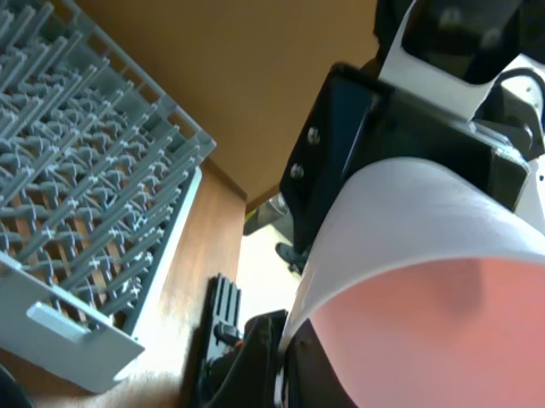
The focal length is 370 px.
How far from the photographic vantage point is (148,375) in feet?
1.54

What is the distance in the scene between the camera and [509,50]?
146 millimetres

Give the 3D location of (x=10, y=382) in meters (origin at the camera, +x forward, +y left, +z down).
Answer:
(0.339, 0.237, 0.162)

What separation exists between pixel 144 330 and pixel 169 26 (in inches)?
21.94

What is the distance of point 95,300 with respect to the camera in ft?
1.53

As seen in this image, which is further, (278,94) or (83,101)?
(278,94)

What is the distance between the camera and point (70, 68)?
656 millimetres

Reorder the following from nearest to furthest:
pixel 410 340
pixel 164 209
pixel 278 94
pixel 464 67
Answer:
pixel 410 340
pixel 464 67
pixel 164 209
pixel 278 94

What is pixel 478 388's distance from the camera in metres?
0.12

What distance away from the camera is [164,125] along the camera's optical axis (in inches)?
28.35

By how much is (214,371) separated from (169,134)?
0.42m

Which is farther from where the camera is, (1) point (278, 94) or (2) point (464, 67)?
(1) point (278, 94)

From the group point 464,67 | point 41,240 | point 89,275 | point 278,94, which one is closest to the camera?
point 464,67

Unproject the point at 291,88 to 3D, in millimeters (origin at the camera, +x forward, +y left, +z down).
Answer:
(768, -40, -240)

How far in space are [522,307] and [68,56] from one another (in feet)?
2.45

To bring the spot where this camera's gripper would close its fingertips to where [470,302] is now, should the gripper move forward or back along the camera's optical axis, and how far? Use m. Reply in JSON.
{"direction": "forward", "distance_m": 0.028}

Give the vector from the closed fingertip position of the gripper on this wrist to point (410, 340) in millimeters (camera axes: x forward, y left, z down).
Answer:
(34, -47, 15)

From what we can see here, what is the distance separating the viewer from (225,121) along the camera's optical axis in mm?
811

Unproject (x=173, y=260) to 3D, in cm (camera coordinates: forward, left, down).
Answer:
(62.3, 16.6, 9.4)

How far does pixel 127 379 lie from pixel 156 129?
0.45 meters

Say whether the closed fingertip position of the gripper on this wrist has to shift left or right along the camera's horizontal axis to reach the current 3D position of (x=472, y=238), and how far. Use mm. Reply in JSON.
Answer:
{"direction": "right", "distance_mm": 37}

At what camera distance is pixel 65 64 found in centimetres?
64.8

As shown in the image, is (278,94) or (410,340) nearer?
(410,340)

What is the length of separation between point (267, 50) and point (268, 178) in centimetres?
31.2

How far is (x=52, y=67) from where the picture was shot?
628 mm

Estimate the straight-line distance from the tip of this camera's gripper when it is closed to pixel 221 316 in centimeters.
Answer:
53.1

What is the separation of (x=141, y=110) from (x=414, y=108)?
0.64 metres
